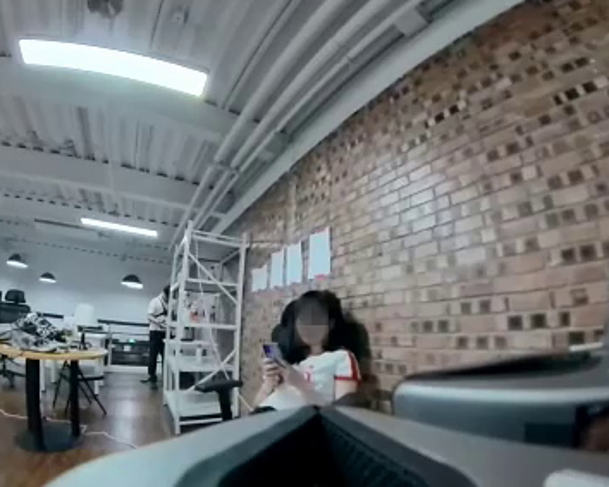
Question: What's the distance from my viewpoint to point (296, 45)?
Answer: Approximately 1.25 m

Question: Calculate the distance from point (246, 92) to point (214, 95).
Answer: Approximately 0.28 m

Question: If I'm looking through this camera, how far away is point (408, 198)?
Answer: Approximately 1.08 m

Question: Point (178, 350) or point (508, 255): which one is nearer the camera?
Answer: Point (508, 255)

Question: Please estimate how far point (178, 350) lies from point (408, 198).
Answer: Approximately 1.99 m

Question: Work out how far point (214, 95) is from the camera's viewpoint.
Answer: Approximately 2.01 m

